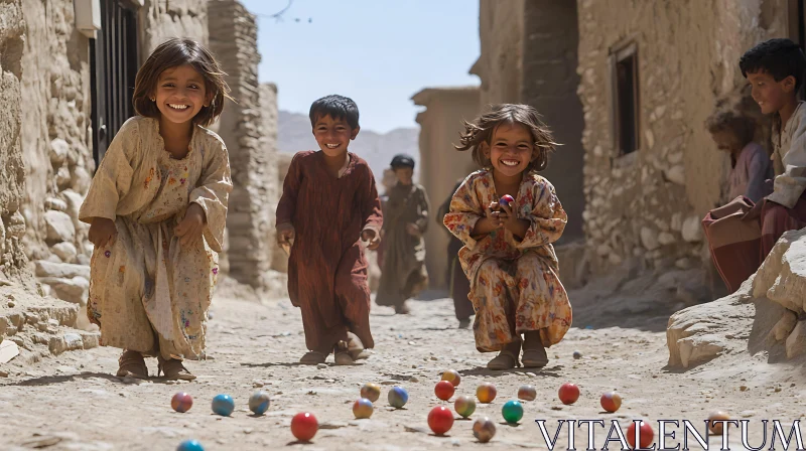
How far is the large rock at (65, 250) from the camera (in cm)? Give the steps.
Opposite edges: (51, 250), (77, 250)
Actual size ~ 17.0 cm
Size in pixels = 77 - 51 = 26 px
Focal length ~ 990 px
Distance = focal length * actual size / size in pixels = 990 * 17.0 / 26 = 647.3 cm
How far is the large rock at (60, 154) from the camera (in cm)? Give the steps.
Opposite edges: (58, 137), (58, 167)
Actual size ~ 19.4 cm
Size in pixels = 167 - 137 = 30 px
Distance = focal length * actual size / size in pixels = 990 * 19.4 / 30 = 640.2 cm
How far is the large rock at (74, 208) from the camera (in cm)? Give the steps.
Opposite edges: (69, 188), (83, 228)
Actual size ~ 28.6 cm
Size in pixels = sqrt((83 - 69)**2 + (228 - 188)**2) = 42 px
Distance = focal length * actual size / size in pixels = 990 * 28.6 / 42 = 674.1 cm
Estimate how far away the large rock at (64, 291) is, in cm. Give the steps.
Opposite edges: (41, 282), (88, 282)
Actual size ~ 30.5 cm
Size in pixels = 88 - 41 = 47 px
Distance = focal length * actual size / size in pixels = 990 * 30.5 / 47 = 642.4 cm
